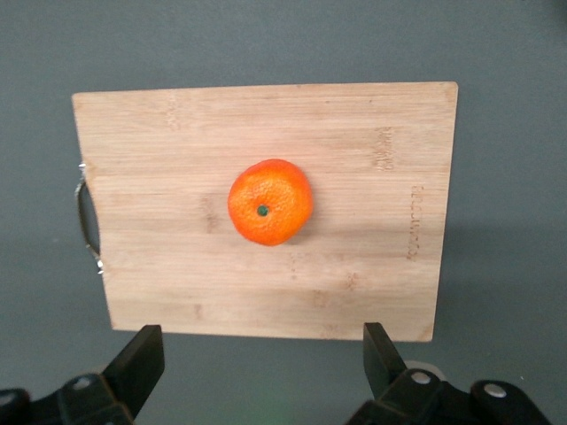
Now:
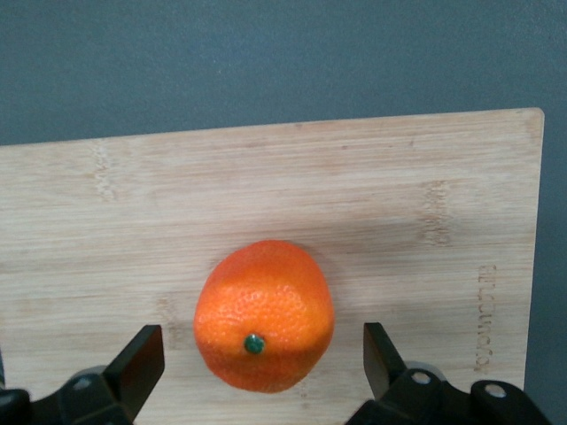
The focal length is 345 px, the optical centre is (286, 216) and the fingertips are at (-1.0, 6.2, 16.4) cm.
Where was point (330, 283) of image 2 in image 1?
[314, 192]
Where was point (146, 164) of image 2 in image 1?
[200, 107]
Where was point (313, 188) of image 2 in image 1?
[306, 127]
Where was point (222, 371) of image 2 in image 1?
[242, 227]
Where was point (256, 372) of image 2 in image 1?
[262, 227]
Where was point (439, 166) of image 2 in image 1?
[388, 117]
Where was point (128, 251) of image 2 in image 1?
[185, 165]
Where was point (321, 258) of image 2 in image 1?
[309, 175]
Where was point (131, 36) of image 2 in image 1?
[194, 22]
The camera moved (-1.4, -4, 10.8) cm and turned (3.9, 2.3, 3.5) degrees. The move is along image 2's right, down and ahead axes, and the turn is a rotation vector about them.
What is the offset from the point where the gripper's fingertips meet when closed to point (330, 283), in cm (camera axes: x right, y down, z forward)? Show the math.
Same point in image 1: (314, 192)
Lens distortion: small
Corrected for the turn = (314, 192) rotated by (-3.9, -2.3, -3.5) degrees = (299, 214)
Shift in y = 214 - 283 = -69 px
Pixels from centre = 214 - 216 = -2 px
Depth = (focal length * move down - pixels from centre * move ahead) / shift = (345 * (-4) - (-2) * 10.8) / (-69) = (-1380 - (-21.6)) / (-69) = -1358.4 / (-69) = 19.7 cm
Right of the camera = (x - centre x) * depth / focal length = (330 - 286) * 19.7 / 345 = 2.5 cm
Down from the camera = (y - centre y) * depth / focal length = (283 - 216) * 19.7 / 345 = 3.8 cm
From the fingertips = (right, down, depth) - fingertips = (2.5, 3.8, 19.7) - (-1.0, 6.2, 16.4) = (3.5, -2.4, 3.3) cm
Between the fingers? no
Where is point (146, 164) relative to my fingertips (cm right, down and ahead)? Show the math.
Same point in image 1: (200, 107)
Lens distortion: small
Corrected for the turn = (200, 107) rotated by (-3.9, -2.3, -3.5) degrees = (181, 137)
Shift in x = 181 - 146 = 35 px
Pixels from centre = 181 - 286 = -105 px
Depth = (focal length * move right - pixels from centre * move ahead) / shift = (345 * (-1.4) - (-105) * 10.8) / 35 = (-483 - (-1134)) / 35 = 651 / 35 = 18.6 cm
Right of the camera = (x - centre x) * depth / focal length = (146 - 286) * 18.6 / 345 = -7.5 cm
Down from the camera = (y - centre y) * depth / focal length = (164 - 216) * 18.6 / 345 = -2.8 cm
From the fingertips = (right, down, depth) - fingertips = (-7.5, -2.8, 18.6) - (-1.0, 6.2, 16.4) = (-6.5, -9.0, 2.2) cm
Between the fingers? no
